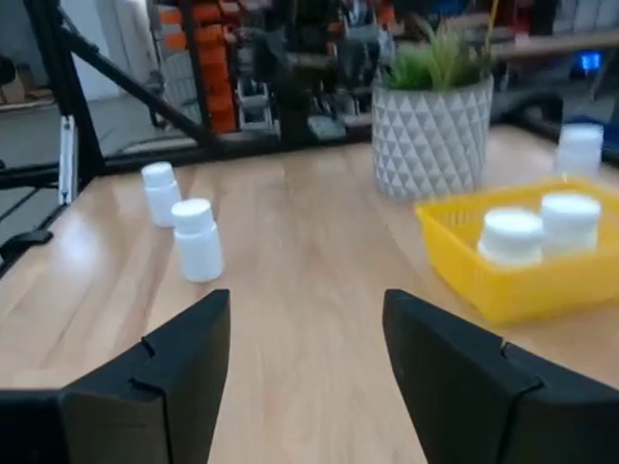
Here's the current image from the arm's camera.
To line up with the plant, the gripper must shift right.
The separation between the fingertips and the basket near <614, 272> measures 12 in.
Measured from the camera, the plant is 17 in away.
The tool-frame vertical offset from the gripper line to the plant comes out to 3 in up.
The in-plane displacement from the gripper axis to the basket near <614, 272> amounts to 9 in right and 3 in down.
